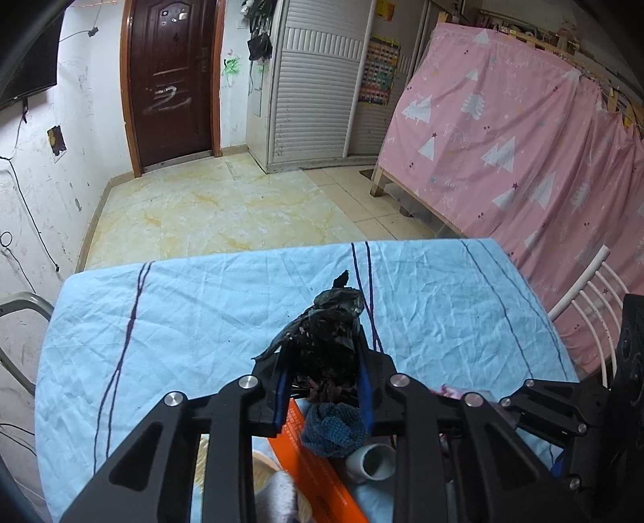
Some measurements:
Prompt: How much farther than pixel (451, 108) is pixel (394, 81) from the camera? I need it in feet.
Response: 2.1 feet

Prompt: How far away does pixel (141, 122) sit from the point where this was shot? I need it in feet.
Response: 4.7 feet

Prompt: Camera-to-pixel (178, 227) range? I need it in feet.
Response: 4.4 feet

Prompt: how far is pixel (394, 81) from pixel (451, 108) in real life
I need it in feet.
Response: 3.4 feet

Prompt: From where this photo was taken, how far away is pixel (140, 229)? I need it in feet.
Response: 4.2 feet

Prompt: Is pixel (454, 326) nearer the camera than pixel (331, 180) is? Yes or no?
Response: yes

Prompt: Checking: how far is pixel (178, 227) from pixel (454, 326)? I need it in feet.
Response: 5.1 feet

